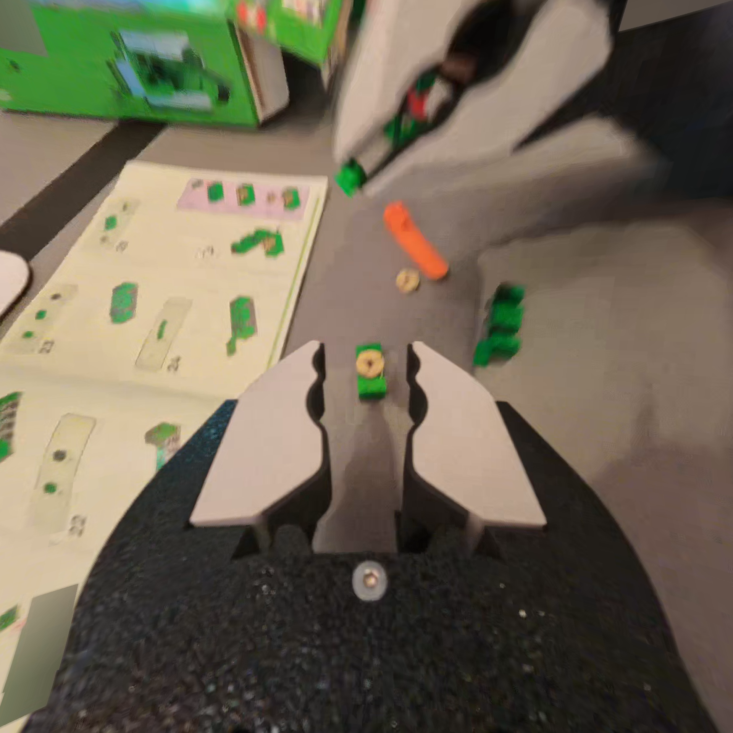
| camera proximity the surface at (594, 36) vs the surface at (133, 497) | The surface at (594, 36). |
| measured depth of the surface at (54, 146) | 28.2 centimetres. |
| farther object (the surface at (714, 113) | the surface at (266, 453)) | The surface at (714, 113). |
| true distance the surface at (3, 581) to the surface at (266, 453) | 18.1 centimetres. |
